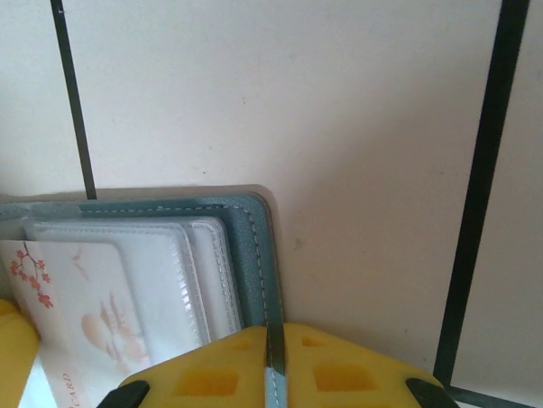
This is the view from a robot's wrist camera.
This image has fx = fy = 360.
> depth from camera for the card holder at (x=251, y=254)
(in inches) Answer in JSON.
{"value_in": 3.5}
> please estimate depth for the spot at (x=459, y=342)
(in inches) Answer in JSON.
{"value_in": 3.1}
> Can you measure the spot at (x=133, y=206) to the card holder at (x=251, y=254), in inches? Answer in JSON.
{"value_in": 1.4}
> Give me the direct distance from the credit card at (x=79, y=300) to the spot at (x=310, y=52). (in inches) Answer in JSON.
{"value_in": 3.7}
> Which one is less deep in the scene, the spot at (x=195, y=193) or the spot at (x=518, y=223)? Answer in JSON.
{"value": "spot at (x=518, y=223)"}
